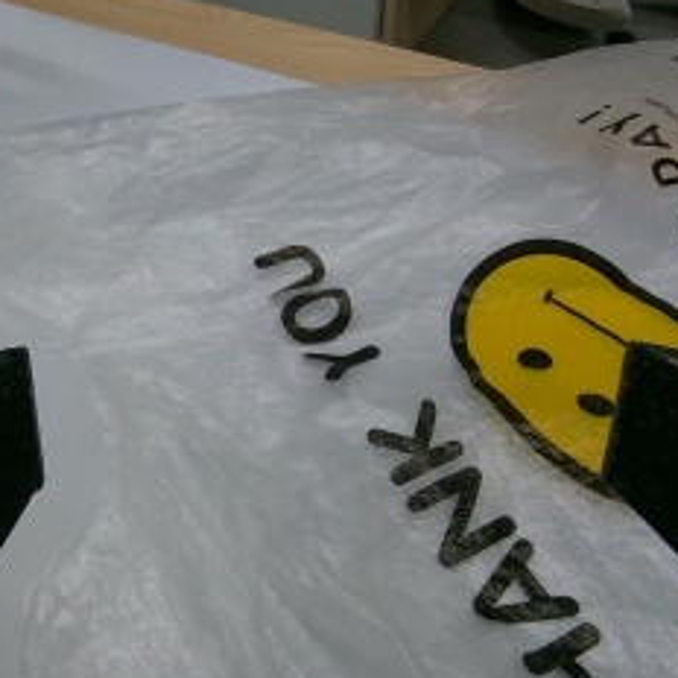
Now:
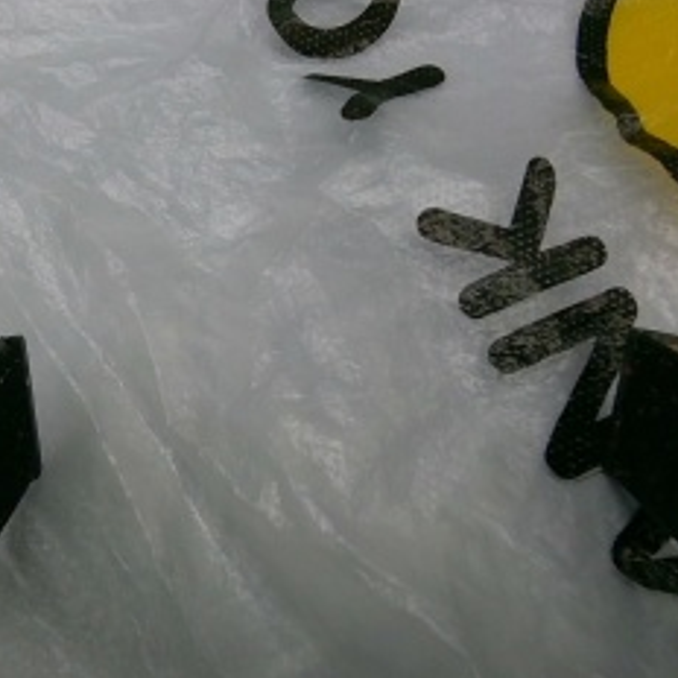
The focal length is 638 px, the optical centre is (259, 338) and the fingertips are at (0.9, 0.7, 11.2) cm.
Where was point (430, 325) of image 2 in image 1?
[376, 489]
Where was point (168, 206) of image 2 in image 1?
[237, 431]
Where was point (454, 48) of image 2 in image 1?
[384, 335]
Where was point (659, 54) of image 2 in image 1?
[493, 334]
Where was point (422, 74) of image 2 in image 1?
[367, 350]
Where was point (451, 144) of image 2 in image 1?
[383, 392]
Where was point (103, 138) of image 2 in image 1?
[198, 395]
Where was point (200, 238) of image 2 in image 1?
[255, 448]
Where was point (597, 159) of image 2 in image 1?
[458, 398]
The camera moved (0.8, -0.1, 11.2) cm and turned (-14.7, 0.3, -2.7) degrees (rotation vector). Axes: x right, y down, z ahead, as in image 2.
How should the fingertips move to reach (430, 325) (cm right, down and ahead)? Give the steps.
Same point in image 1: (376, 489)
Lens distortion: small
Without the rotation = (376, 489) rotated by (14.7, -0.3, 2.7) degrees = (366, 328)
Parallax in x = 366 − 430 = -64 px
Pixels from centre = 366 − 259 = 107 px
Depth = (focal length × move right − pixels from centre × move ahead) / parallax = (638 × 0.8 − 107 × 11.2) / (-64) = (510.4 − 1198.4) / (-64) = -688 / (-64) = 10.8 cm
Right of the camera = (x − centre x) × depth / focal length = (430 − 259) × 10.8 / 638 = 2.9 cm
Down from the camera = (y − centre y) × depth / focal length = (325 − 338) × 10.8 / 638 = -0.2 cm
Offset = (right, down, depth) − fingertips = (2.9, -0.2, 10.8) − (0.9, 0.7, 11.2) = (2.0, -0.9, -0.4) cm
If I closed now, would that point be between the fingertips? maybe
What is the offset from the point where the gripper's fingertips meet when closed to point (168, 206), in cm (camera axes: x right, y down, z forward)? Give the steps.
Same point in image 1: (237, 431)
Lens distortion: small
Without the rotation = (237, 431) rotated by (14.7, -0.3, 2.7) degrees = (233, 265)
Parallax in x = 233 − 168 = 65 px
Pixels from centre = 233 − 259 = -26 px
Depth = (focal length × move right − pixels from centre × move ahead) / parallax = (638 × 0.8 − (-26) × 11.2) / 65 = (510.4 − (-291.2)) / 65 = 801.6 / 65 = 12.3 cm
Right of the camera = (x − centre x) × depth / focal length = (168 − 259) × 12.3 / 638 = -1.8 cm
Down from the camera = (y − centre y) × depth / focal length = (206 − 338) × 12.3 / 638 = -2.5 cm
Offset = (right, down, depth) − fingertips = (-1.8, -2.5, 12.3) − (0.9, 0.7, 11.2) = (-2.7, -3.2, 1.1) cm
If I closed now, would that point be between the fingertips? no
